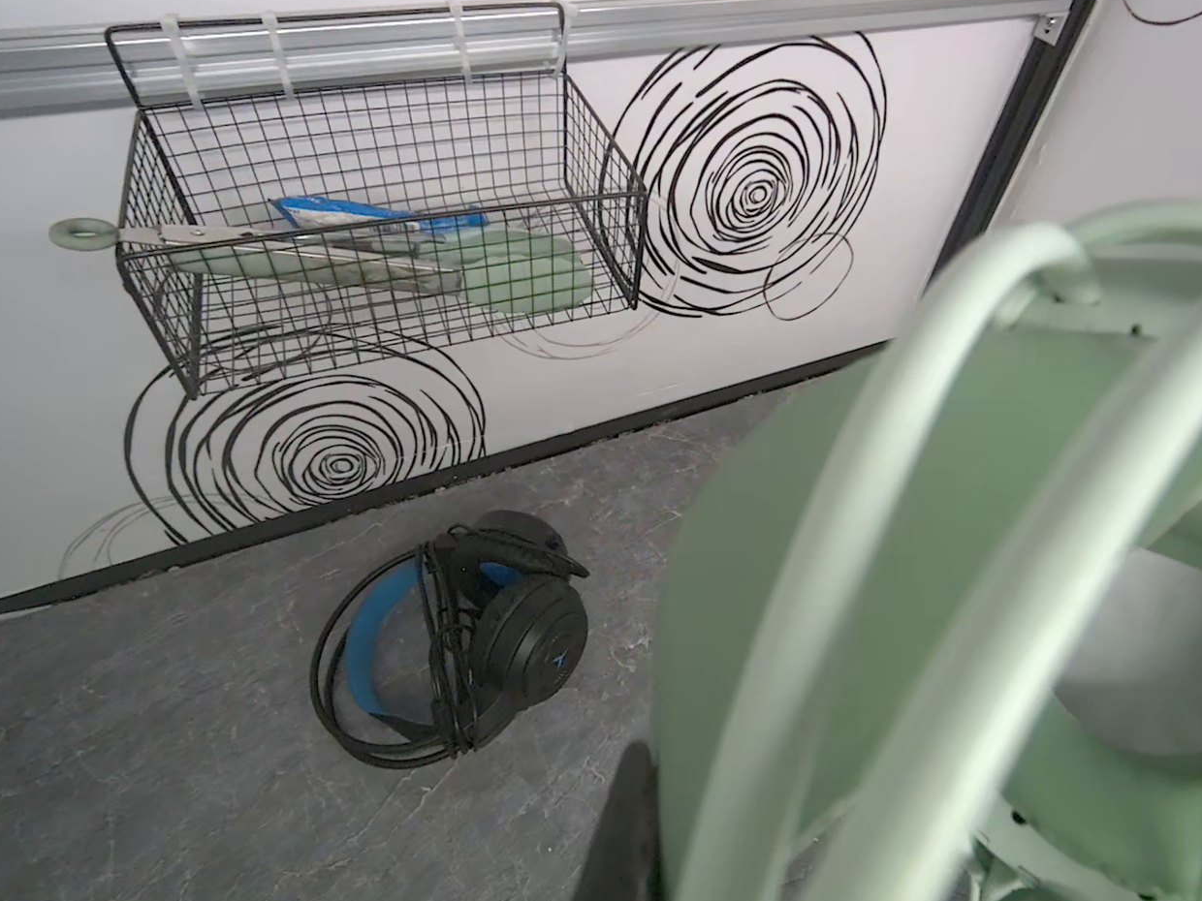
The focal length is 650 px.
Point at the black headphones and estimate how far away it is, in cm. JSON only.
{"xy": [512, 596], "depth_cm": 51.2}
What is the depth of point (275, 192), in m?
0.453
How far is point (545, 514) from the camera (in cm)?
67.9
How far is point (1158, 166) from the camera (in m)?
0.620
